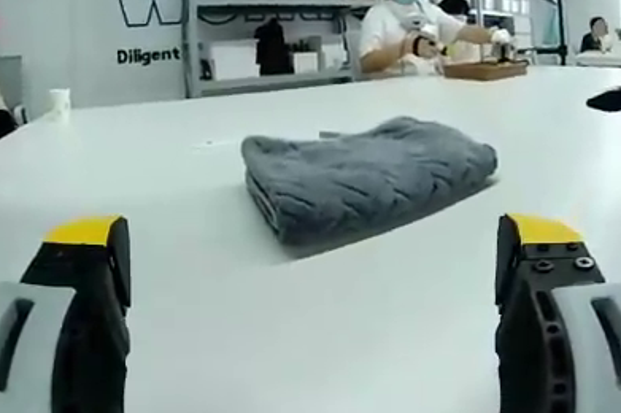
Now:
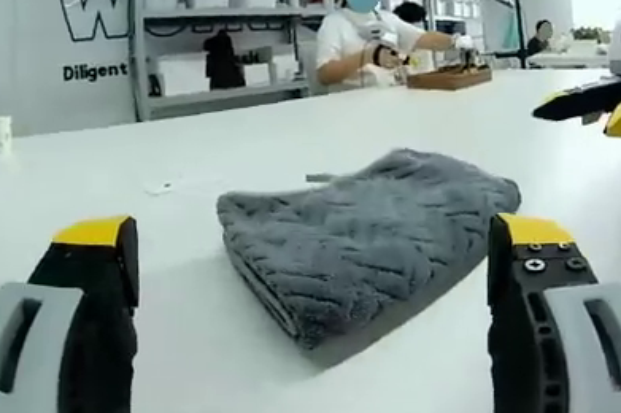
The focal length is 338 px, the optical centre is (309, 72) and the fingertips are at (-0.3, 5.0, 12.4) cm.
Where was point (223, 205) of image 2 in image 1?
[246, 145]
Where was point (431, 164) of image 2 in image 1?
[425, 128]
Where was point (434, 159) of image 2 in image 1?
[430, 126]
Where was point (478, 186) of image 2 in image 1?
[454, 145]
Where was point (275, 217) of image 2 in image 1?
[286, 156]
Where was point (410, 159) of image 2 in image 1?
[409, 124]
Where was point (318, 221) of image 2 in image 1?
[319, 162]
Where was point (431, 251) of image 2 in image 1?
[397, 184]
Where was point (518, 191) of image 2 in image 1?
[495, 155]
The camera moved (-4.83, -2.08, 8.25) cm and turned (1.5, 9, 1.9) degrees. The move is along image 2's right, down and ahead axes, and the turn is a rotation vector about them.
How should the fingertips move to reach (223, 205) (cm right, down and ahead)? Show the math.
Match in image 1: (246, 145)
Lens distortion: too large to triangulate
Estimated depth ~ 25.7 cm
Right of the camera ~ -7.1 cm
Down from the camera ~ 11.0 cm
From the fingertips = (right, down, depth) - fingertips = (-7.1, 11.0, 25.7) - (-0.3, 5.0, 12.4) = (-6.8, 6.0, 13.3) cm
Between the fingers? no
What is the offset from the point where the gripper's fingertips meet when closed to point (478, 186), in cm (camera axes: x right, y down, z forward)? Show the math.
Match in image 1: (454, 145)
Lens distortion: too large to triangulate
Estimated depth ~ 27.1 cm
Right of the camera ~ 15.7 cm
Down from the camera ~ 10.6 cm
From the fingertips = (right, down, depth) - fingertips = (15.7, 10.6, 27.1) - (-0.3, 5.0, 12.4) = (16.0, 5.6, 14.7) cm
Between the fingers? no
